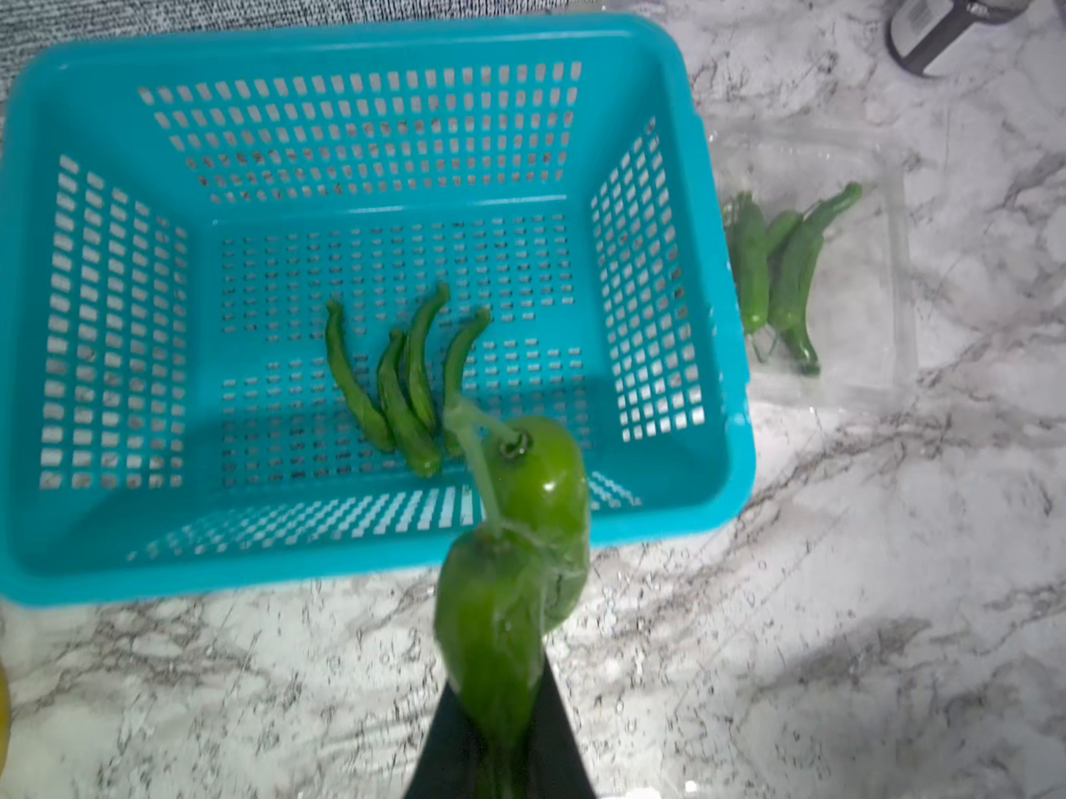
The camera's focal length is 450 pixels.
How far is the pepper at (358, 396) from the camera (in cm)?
28.8
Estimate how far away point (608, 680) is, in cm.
28.4
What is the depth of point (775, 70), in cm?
35.4
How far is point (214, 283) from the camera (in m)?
0.314
